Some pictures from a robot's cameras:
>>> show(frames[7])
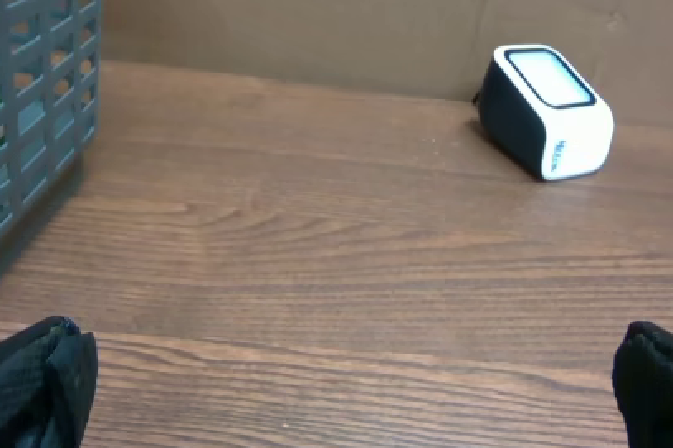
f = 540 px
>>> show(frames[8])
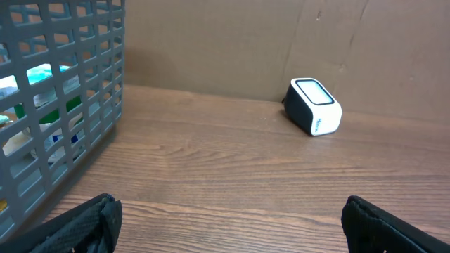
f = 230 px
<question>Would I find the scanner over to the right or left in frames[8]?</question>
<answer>right</answer>
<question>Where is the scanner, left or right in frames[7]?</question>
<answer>right</answer>
